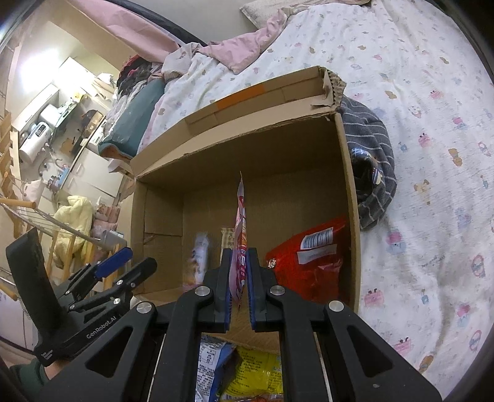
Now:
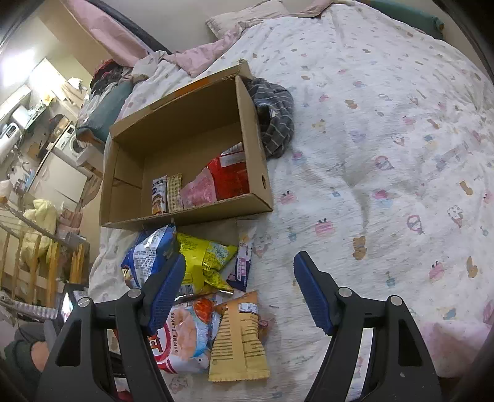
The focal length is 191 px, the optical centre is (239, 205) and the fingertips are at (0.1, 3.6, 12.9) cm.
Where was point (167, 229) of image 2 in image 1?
[224, 346]
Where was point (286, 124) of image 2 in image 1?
[390, 193]
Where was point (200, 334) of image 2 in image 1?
out of view
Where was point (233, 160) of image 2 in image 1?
[317, 254]
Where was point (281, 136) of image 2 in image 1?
[381, 209]
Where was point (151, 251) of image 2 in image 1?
[207, 372]
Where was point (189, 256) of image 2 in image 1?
[252, 377]
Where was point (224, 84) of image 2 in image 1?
[313, 124]
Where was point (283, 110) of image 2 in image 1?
[387, 166]
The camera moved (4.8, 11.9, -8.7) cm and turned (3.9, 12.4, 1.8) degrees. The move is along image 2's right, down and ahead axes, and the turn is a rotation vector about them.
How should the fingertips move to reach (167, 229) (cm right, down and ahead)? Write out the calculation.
Match in image 1: (224, 346)
Lens distortion: too large to triangulate
Depth ≈ 22.0 cm
Right of the camera ≈ -8.8 cm
Down from the camera ≈ 2.9 cm
From the fingertips = (right, down, depth) - fingertips = (-8.8, 2.9, 22.0) - (0.1, 3.6, 12.9) = (-8.9, -0.7, 9.1) cm
If I closed now, would that point be between the fingertips? no
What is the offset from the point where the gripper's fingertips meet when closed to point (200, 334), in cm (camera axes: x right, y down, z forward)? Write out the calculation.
Match in image 1: out of view, so can't triangulate
Depth ≈ 15.6 cm
Right of the camera ≈ -3.8 cm
Down from the camera ≈ 12.8 cm
From the fingertips = (right, down, depth) - fingertips = (-3.8, 12.8, 15.6) - (0.1, 3.6, 12.9) = (-3.9, 9.2, 2.7) cm
If I closed now, would that point be between the fingertips? no
